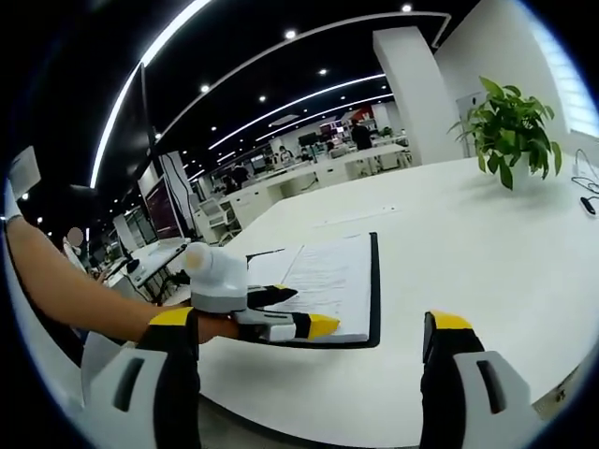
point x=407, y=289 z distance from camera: 27.7 cm
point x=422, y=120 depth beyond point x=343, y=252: 159.2 cm
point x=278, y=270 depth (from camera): 46.4 cm
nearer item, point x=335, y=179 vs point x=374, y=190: point x=374, y=190
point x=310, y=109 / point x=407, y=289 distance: 642.4 cm
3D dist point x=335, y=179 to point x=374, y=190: 169.3 cm
